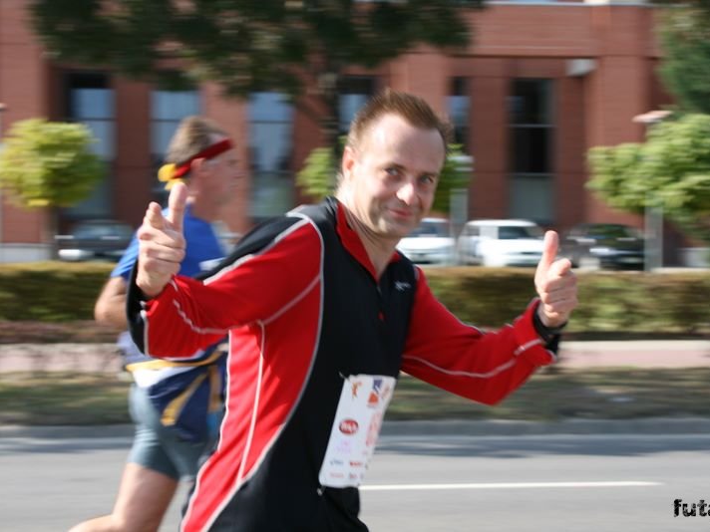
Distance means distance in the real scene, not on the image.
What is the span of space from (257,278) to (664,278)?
554 inches

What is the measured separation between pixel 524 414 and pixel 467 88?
3212 centimetres

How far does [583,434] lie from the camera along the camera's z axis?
1001 cm

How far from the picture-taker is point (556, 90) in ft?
138

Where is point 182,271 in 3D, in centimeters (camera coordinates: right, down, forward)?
(-60, 2, 391)

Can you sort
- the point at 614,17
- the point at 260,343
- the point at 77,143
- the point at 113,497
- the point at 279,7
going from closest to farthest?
the point at 260,343 → the point at 113,497 → the point at 279,7 → the point at 77,143 → the point at 614,17

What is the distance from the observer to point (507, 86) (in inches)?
1643

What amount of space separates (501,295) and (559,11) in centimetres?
2532

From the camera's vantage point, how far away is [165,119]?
3932 centimetres

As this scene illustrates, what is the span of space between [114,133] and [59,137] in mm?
13025

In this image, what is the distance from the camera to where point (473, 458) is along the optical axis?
345 inches

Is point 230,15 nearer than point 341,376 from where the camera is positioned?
No

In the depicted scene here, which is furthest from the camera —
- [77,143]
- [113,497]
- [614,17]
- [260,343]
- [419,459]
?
[614,17]

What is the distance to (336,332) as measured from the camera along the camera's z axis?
2.33 m

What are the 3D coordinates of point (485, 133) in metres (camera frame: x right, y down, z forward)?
(4.83, -4.90, 41.64)

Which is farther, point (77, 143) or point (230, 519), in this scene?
point (77, 143)

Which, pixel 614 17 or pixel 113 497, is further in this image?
pixel 614 17

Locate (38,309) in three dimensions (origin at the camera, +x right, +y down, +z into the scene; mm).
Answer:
(-4154, 569, 14783)

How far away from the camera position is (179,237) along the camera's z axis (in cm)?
207

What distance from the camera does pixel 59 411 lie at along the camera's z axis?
1031cm

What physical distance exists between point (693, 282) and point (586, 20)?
24.7 metres

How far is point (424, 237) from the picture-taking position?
33513 millimetres

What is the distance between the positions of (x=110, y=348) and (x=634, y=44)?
30021mm
